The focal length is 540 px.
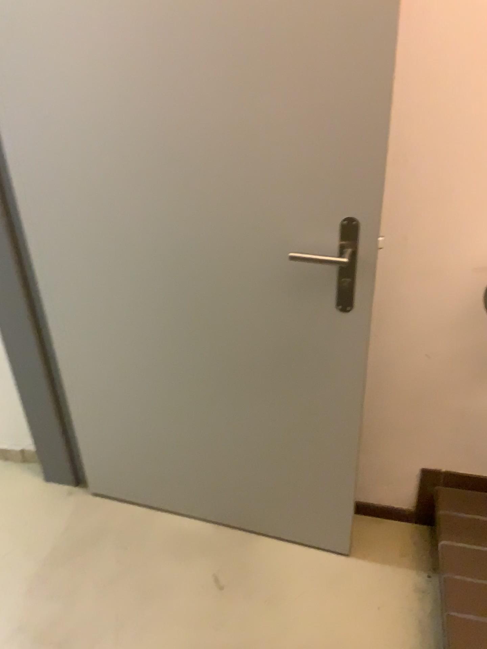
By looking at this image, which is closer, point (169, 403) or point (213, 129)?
point (213, 129)

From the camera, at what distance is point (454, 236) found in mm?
1312

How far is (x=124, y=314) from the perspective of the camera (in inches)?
59.3

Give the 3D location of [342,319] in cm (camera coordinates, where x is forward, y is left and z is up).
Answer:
(130, -24, 0)

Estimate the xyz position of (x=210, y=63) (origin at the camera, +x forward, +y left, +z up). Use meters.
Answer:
(1.09, 0.06, 0.51)

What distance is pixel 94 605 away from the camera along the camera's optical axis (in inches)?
62.0

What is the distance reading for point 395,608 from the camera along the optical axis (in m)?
1.53

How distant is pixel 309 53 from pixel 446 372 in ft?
3.00

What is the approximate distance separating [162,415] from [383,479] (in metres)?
0.73

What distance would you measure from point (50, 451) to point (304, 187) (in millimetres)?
1330

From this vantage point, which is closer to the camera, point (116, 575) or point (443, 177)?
point (443, 177)

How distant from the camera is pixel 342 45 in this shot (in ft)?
3.34

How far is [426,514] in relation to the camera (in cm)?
175

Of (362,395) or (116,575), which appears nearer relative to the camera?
(362,395)

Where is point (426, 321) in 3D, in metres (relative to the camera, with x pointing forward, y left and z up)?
(1.43, -0.48, -0.01)

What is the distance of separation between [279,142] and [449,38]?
0.40 m

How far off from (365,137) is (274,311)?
0.47m

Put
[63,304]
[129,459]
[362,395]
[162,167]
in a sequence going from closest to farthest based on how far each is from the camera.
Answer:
[162,167], [362,395], [63,304], [129,459]

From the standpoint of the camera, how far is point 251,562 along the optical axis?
5.51 feet

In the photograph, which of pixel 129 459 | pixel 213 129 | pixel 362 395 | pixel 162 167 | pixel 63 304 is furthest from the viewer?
pixel 129 459

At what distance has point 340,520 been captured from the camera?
1666mm

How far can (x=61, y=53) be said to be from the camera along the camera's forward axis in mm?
1196

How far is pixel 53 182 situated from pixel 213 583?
122 centimetres
